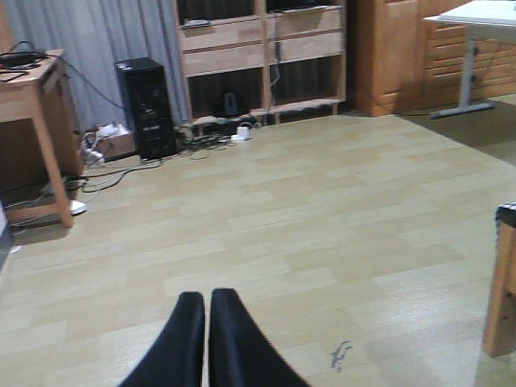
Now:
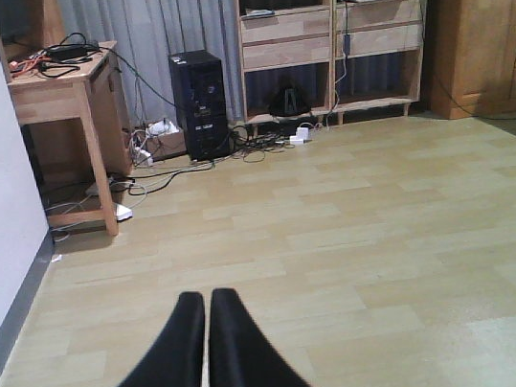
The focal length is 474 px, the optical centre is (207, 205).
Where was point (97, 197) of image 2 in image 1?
[51, 195]
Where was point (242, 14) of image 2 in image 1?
[181, 24]
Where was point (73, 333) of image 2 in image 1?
[34, 310]
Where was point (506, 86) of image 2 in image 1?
[419, 86]
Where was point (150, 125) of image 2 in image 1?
[100, 128]
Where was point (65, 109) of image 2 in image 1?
[17, 111]
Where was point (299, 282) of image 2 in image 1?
[236, 255]
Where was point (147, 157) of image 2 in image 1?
[99, 158]
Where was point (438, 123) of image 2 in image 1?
[362, 120]
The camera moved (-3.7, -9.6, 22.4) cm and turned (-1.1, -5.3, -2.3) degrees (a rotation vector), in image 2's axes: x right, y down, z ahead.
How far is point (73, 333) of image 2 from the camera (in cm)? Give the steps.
Match in image 1: (34, 310)
Lens distortion: small
Corrected for the turn = (34, 310) rotated by (1.1, 5.3, 2.3) degrees = (79, 292)
Parallax in y = 292 - 333 = -41 px
Pixels from centre = 292 - 205 = 87 px
Depth = (focal length * move down - pixels from centre * move ahead) / parallax = (474 * (-9.6) - 87 * 22.4) / (-41) = (-4550.4 - 1948.8) / (-41) = -6499.2 / (-41) = 158.5 cm
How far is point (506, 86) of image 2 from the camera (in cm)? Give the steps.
Match in image 1: (419, 86)
Lens distortion: small
Corrected for the turn = (419, 86) rotated by (1.1, 5.3, 2.3) degrees = (480, 80)
Parallax in x = 480 - 506 = -26 px
Pixels from centre = 480 - 207 = 273 px
Depth = (focal length * move right - pixels from centre * move ahead) / parallax = (474 * (-3.7) - 273 * 22.4) / (-26) = (-1753.8 - 6115.2) / (-26) = -7869 / (-26) = 302.7 cm
